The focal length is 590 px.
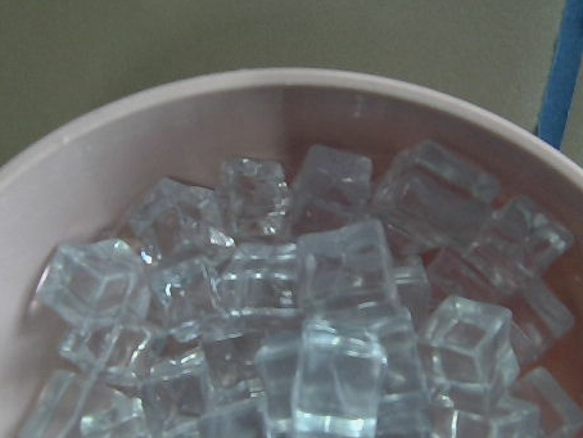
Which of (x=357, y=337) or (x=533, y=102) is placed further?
(x=533, y=102)

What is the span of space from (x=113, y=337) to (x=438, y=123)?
4.54 inches

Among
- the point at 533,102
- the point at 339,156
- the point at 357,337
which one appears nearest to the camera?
the point at 357,337

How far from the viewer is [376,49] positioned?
0.712 feet

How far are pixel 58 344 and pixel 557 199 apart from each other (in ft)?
0.503

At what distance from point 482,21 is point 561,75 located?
0.035m

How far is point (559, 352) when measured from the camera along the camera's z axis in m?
0.178

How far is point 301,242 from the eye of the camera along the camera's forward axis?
0.168 m

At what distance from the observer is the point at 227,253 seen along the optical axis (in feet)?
0.585

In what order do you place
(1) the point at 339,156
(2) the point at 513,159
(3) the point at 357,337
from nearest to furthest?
(2) the point at 513,159, (3) the point at 357,337, (1) the point at 339,156

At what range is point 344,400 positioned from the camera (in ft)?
0.479

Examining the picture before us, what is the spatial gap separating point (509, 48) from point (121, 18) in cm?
14.3

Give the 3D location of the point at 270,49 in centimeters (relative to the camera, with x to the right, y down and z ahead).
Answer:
(-0.8, -6.3, 22.0)

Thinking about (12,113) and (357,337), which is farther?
(12,113)

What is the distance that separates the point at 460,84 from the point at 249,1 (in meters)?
0.083

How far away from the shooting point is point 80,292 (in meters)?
0.173

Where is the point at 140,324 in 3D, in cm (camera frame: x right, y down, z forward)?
(-4.5, 3.2, 18.1)

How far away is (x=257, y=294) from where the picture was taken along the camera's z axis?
0.174 metres

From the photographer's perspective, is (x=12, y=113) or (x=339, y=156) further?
(x=12, y=113)

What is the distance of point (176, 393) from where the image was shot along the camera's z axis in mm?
180

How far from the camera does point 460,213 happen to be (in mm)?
155

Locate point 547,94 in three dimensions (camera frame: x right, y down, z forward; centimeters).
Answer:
(9.4, -4.6, 21.3)

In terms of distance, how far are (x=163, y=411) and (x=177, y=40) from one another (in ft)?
0.431
